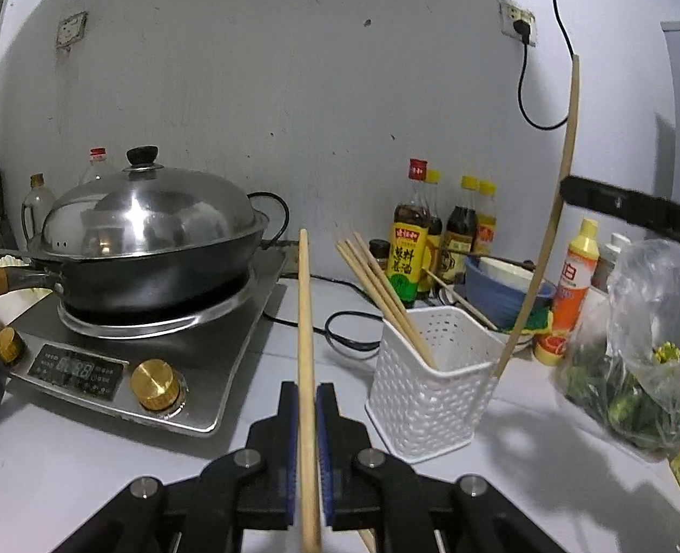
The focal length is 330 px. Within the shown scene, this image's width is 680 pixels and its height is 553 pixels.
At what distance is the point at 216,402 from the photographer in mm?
241

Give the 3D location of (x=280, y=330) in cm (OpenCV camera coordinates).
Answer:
(-8.9, 8.1, 48.8)

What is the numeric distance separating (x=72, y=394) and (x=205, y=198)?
250mm

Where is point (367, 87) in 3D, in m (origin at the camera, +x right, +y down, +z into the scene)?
(0.060, -0.361, 0.561)

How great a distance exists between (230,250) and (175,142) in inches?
16.31

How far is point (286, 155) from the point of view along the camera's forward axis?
0.605 meters

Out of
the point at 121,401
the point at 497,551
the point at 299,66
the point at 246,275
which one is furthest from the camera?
the point at 299,66

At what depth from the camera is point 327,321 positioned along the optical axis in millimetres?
515

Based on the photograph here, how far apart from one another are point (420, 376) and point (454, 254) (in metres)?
0.396

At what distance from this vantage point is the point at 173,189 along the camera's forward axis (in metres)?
0.318

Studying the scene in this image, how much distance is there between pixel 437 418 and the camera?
260 millimetres

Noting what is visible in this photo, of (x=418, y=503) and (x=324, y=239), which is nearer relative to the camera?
(x=418, y=503)

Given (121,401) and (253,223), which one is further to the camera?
(253,223)

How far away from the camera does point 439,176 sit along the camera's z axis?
57.9cm

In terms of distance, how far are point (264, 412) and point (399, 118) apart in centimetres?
55.6

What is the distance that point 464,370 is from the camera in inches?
9.54

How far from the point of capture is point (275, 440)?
0.086m

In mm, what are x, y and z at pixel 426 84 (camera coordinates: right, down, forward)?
(177, -377, 559)

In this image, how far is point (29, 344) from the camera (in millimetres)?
247

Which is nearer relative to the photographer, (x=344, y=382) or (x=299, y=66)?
(x=344, y=382)

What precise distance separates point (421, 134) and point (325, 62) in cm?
23.0

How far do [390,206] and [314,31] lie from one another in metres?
0.388

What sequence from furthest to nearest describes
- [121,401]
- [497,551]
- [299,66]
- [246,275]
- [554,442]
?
[299,66] > [246,275] > [554,442] > [121,401] > [497,551]
